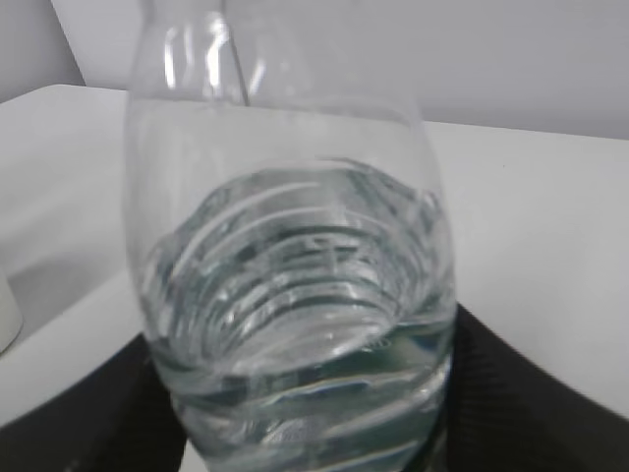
Q1. Report the depth value at pixel [391, 29]. In m, please. Just the number.
A1. 0.369

Q2. Estimate the camera's range to pixel [543, 336]. In m, please. Just the number.
A2. 0.192

Q3. Please compare pixel [595, 365] and pixel [553, 129] and say which is nearer to the camera.
A3. pixel [595, 365]

Q4. Now find how far pixel [553, 129] is from pixel [543, 62]. In m, please. Just the number.
A4. 0.049

Q5. Range to pixel [465, 114]? In m, please. Just the number.
A5. 0.374

Q6. What's the camera depth reading for pixel [543, 62]? In m, please. Just the number.
A6. 0.322

Q7. Report the point-to-point distance between pixel [465, 114] and pixel [391, 29]. In m, please. Just the number.
A7. 0.086

Q8. Estimate the distance that separates pixel [543, 336] and pixel [595, 365]. In m, please. Just the number.
A8. 0.020

